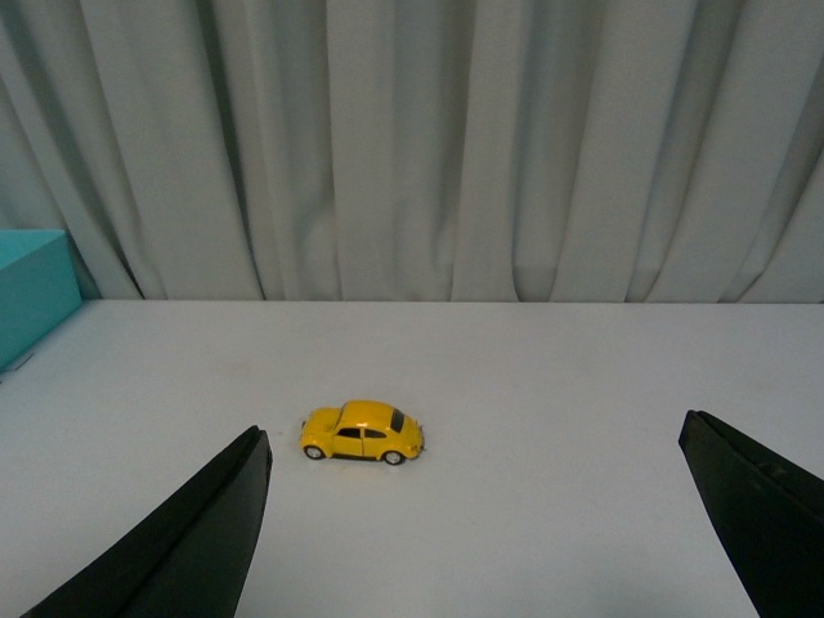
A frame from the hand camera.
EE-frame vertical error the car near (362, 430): 22 centimeters down
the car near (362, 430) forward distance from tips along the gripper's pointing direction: 24 centimeters
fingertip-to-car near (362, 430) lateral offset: 5 centimeters to the left
